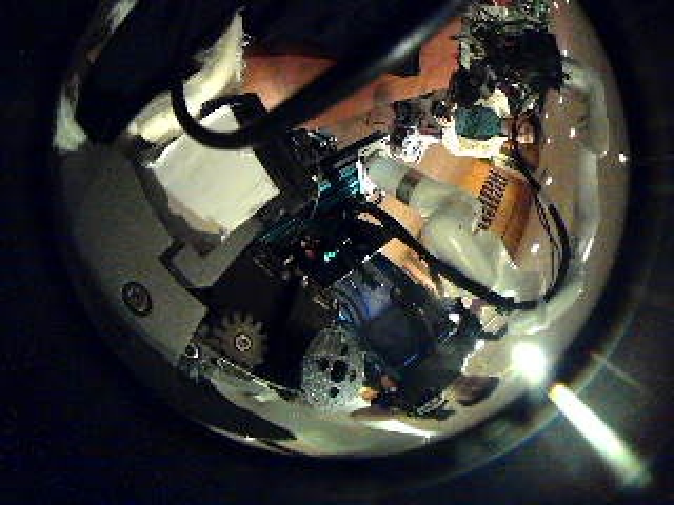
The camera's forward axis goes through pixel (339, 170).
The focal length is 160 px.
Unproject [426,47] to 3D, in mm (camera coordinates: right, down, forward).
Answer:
(245, -346, 337)

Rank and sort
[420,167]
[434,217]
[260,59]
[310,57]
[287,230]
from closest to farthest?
[260,59]
[310,57]
[434,217]
[287,230]
[420,167]

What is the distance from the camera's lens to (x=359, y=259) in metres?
0.332

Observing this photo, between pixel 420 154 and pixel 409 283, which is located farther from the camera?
pixel 420 154

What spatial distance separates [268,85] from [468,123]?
1.202m

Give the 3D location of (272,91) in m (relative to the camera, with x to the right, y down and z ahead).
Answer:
(-0.096, -0.114, 0.206)

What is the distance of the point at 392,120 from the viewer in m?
1.516

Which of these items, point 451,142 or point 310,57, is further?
point 451,142

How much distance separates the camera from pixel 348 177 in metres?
0.449

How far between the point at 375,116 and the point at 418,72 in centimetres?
107.4

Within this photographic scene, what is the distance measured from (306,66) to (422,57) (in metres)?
0.339

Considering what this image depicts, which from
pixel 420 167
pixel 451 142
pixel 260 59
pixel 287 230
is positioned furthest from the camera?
pixel 420 167

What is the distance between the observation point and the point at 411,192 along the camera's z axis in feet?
1.147

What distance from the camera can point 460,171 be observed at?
4131mm

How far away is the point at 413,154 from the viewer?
1577mm

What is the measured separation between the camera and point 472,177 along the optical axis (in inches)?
169.66

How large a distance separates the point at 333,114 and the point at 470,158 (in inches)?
240.79

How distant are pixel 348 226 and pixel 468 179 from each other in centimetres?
568.7

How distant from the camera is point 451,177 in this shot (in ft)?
12.535

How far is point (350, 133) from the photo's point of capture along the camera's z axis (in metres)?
1.297

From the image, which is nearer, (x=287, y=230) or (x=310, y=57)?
(x=310, y=57)

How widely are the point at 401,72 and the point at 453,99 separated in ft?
0.424

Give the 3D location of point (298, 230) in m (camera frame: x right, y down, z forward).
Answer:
(-0.115, 0.167, 0.420)
